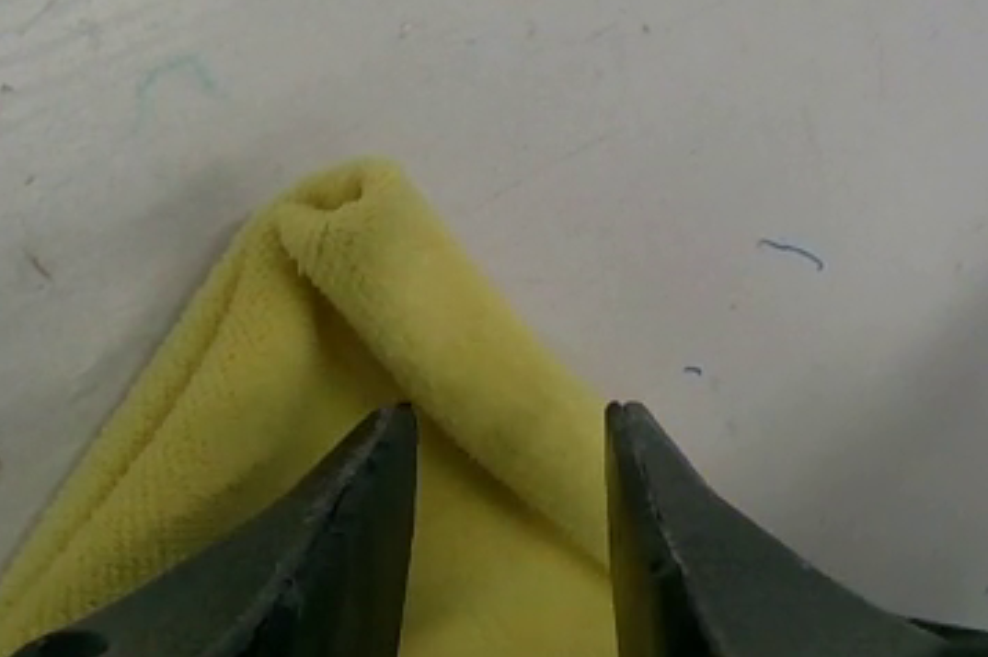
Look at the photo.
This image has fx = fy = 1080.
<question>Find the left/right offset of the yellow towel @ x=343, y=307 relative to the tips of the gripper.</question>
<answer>My estimate is 2.7 cm left.</answer>
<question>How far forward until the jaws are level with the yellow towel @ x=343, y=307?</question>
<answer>2.4 cm forward.</answer>
